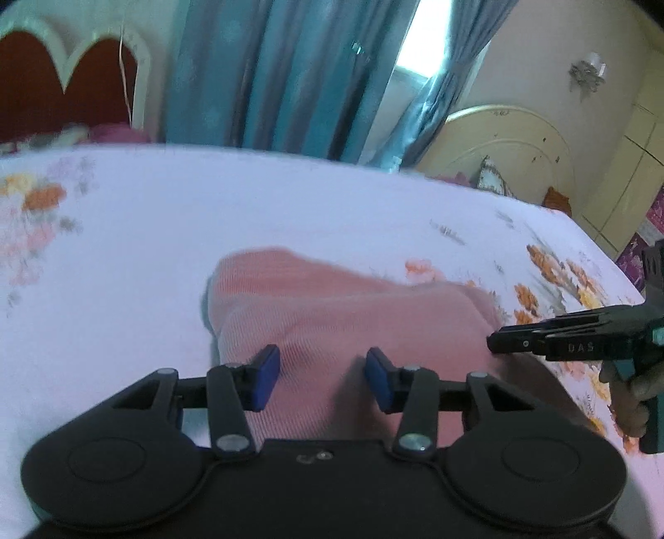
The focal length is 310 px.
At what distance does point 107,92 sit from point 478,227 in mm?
1348

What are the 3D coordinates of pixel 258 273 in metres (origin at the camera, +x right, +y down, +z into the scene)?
(-0.043, -0.006, 0.198)

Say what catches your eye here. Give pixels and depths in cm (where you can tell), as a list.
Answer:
- cream headboard (511,154): 150.8 cm
- pink ribbed garment (353,315)
- floral bedsheet (125,249): 21.5 cm

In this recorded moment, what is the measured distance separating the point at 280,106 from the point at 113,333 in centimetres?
120.8

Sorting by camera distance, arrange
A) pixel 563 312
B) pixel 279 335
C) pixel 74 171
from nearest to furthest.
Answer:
pixel 279 335
pixel 74 171
pixel 563 312

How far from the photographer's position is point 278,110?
112.1 centimetres

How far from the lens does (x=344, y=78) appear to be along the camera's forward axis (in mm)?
1044

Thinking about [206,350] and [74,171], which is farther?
[74,171]

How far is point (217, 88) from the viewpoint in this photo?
37.47 inches

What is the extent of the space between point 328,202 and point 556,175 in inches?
89.11

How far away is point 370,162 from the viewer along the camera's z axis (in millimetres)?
1407

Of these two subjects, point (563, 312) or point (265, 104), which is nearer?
point (563, 312)

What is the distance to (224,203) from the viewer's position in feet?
1.00

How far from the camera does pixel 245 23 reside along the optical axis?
0.80 m

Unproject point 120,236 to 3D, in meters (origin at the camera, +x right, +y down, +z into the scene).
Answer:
(-0.176, -0.040, 0.223)

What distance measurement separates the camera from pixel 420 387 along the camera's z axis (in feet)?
0.29

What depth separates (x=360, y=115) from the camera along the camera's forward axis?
1.15 metres

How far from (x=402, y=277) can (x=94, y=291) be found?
10.56 inches
